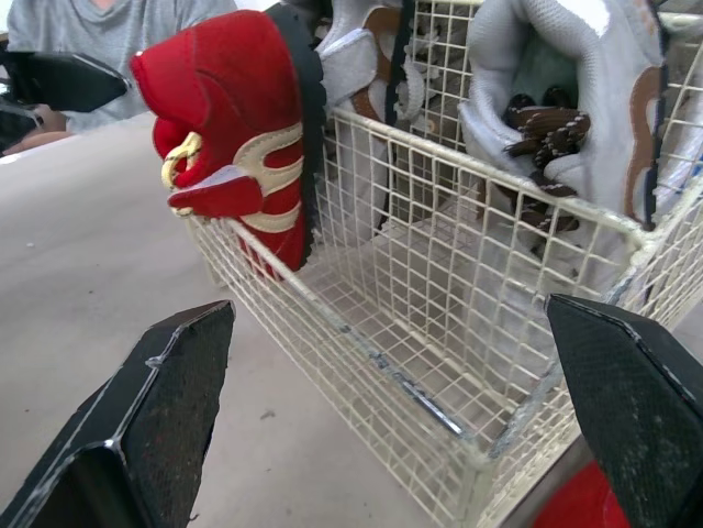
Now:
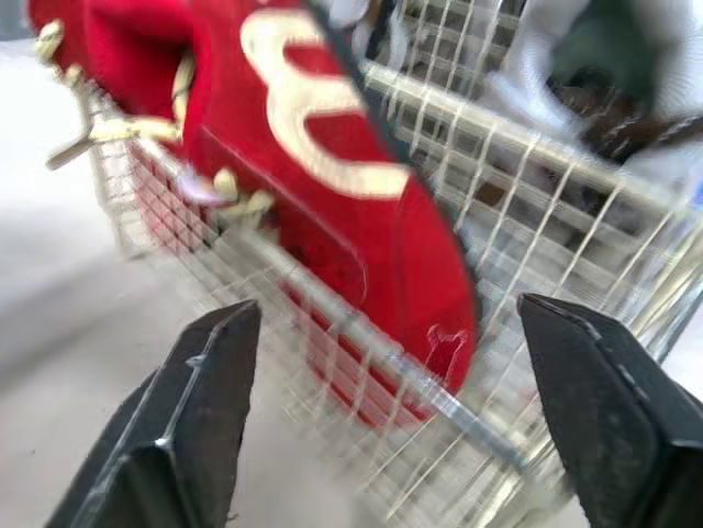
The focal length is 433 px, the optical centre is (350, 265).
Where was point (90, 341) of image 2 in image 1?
hidden
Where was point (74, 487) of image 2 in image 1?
on the gripper
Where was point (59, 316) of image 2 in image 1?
hidden
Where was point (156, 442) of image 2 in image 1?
on the gripper
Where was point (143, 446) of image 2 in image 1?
on the gripper
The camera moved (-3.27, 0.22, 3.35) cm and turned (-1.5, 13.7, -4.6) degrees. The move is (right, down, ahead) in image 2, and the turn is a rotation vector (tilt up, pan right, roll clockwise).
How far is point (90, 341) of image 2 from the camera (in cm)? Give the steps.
Same point in image 1: hidden, so can't triangulate
Depth ≈ 20.2 cm
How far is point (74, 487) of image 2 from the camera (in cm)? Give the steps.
Same point in image 1: it moves with the camera, so can't triangulate
Depth ≈ 5.6 cm
